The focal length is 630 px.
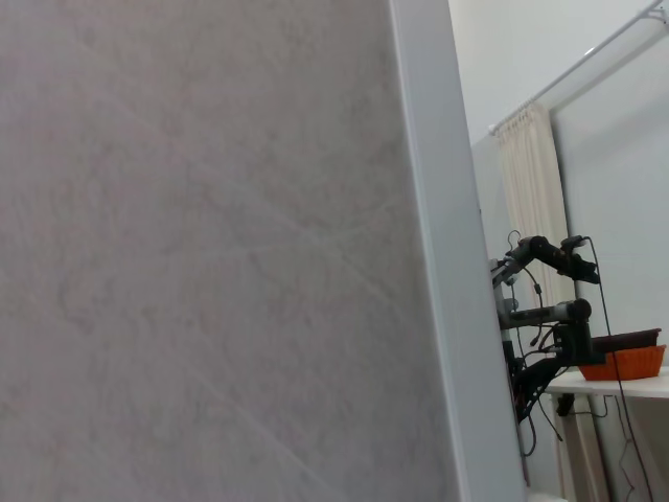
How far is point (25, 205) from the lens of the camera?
51.4cm

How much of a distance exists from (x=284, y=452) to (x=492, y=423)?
0.602 feet

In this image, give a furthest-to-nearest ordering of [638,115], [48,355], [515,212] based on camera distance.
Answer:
[515,212], [638,115], [48,355]

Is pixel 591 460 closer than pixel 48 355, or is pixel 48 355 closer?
pixel 48 355

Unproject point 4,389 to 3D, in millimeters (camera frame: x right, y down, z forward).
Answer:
(-258, 105, 490)

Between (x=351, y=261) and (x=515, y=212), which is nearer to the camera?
(x=351, y=261)

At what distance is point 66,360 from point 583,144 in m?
2.729

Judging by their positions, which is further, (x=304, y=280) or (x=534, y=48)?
(x=534, y=48)

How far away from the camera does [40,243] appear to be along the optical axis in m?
0.511

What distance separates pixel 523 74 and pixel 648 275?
4.048 ft

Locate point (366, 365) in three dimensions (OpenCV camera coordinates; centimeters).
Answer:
(2.2, 9.8, 55.0)

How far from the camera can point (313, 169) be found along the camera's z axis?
22.31 inches

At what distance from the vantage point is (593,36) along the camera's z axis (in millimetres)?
2736

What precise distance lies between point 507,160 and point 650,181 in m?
0.809

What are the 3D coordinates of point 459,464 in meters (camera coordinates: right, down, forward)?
(0.102, 0.184, 0.552)

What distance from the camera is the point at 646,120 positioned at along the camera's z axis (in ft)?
8.186

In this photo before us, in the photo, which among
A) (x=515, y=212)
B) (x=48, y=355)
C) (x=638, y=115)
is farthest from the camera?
(x=515, y=212)

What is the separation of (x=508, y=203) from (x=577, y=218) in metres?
0.376

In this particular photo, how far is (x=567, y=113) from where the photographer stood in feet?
9.645

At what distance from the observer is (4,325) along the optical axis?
1.630 feet

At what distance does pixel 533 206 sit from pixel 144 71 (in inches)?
104.97

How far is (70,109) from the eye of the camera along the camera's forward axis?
53.4 centimetres

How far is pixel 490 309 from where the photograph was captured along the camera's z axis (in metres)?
0.574
